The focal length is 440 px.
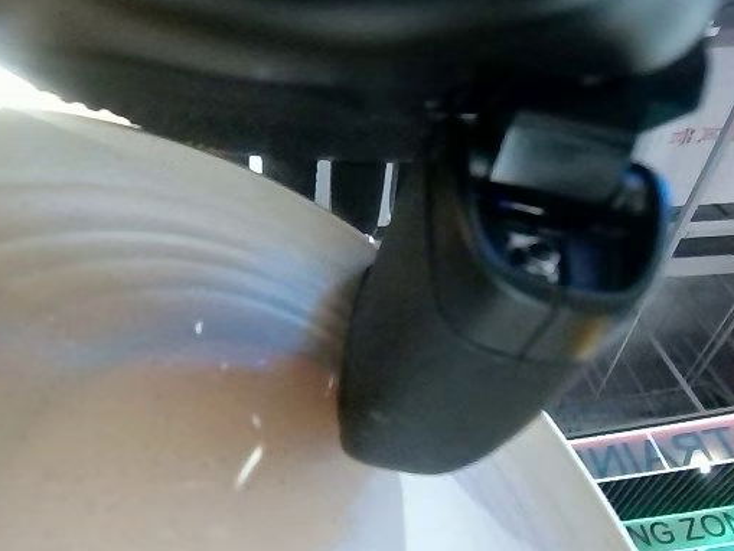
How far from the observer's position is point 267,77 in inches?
2.38

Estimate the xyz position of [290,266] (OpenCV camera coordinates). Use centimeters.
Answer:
(-1.4, -0.2, 7.9)

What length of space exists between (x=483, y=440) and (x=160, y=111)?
0.215 feet

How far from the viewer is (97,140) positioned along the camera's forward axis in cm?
6.7

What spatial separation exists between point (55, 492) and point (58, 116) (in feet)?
0.237

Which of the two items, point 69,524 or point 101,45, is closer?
point 101,45

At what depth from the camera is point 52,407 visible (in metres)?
0.080

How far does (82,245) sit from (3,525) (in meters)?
0.059

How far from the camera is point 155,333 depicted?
0.269 ft

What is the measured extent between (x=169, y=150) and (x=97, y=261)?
2.4 centimetres

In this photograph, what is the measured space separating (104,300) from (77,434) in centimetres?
2.8

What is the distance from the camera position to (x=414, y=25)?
0.048m

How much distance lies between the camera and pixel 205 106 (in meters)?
0.061

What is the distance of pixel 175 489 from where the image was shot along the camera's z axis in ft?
0.315

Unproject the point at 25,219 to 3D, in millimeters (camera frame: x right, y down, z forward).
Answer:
(-55, -9, 69)

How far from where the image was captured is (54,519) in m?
0.089

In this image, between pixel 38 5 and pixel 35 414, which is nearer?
pixel 38 5

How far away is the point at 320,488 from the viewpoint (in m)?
0.097

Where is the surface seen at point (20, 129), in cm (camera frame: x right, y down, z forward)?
(-5.2, -2.2, 6.4)

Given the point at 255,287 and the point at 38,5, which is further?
the point at 255,287
